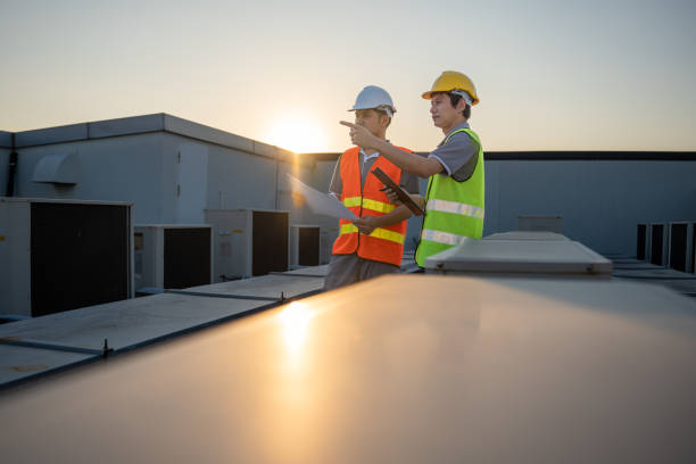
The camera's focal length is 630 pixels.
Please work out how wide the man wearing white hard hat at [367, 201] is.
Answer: approximately 0.49 m
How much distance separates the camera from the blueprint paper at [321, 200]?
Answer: approximately 3.19 m
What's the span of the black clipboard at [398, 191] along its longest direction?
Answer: approximately 0.33 m
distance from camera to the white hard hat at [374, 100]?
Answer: approximately 3.66 m
